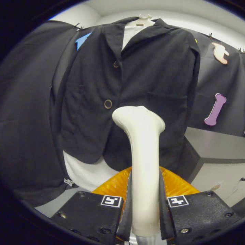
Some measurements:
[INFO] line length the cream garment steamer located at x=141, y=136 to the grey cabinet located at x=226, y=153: 236 mm
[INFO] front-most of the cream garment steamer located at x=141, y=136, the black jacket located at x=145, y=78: the cream garment steamer
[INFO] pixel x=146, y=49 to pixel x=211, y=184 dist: 450 mm
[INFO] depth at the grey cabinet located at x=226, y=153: 164 mm
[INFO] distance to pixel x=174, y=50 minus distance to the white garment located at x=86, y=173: -73 mm
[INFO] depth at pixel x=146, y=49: 230 mm
